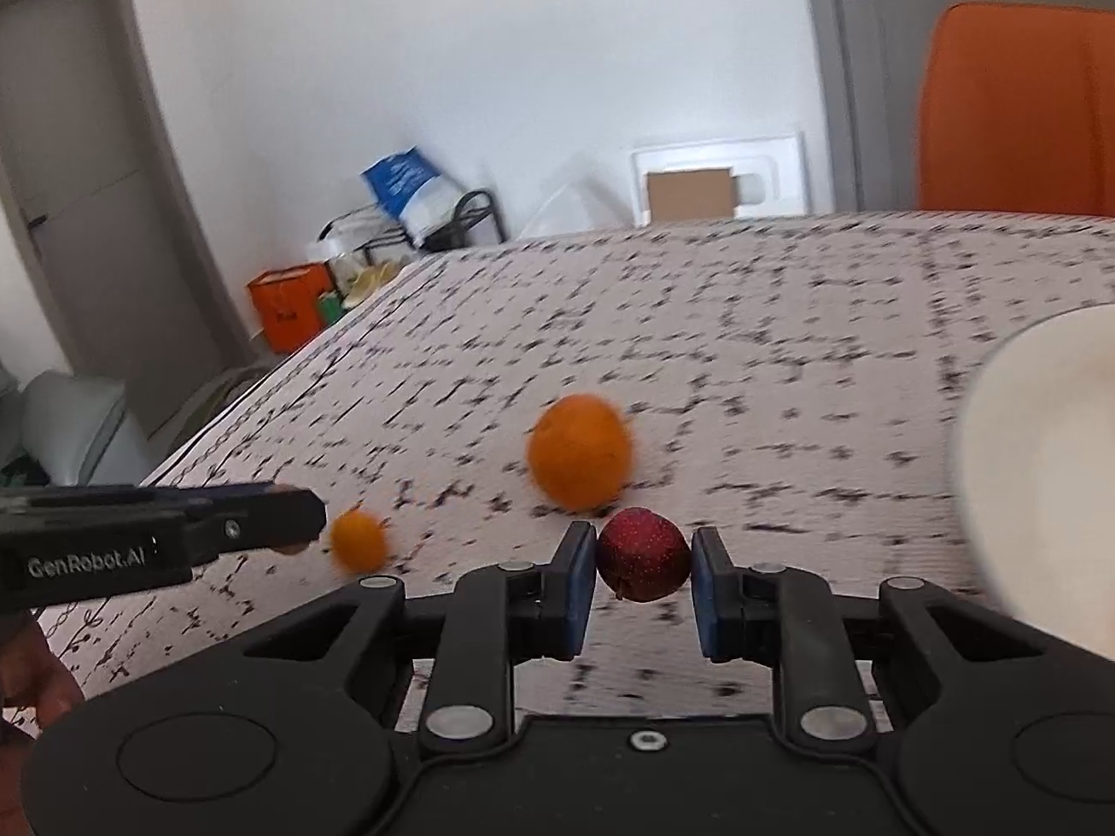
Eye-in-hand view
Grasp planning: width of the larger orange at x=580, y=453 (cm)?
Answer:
About 3.9 centimeters
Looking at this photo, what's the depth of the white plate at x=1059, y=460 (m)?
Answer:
About 0.185 meters
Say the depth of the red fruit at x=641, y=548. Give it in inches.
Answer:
About 4.9 inches
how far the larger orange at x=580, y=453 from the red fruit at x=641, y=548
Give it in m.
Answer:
About 0.099 meters
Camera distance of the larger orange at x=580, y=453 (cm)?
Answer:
About 22.1 centimeters
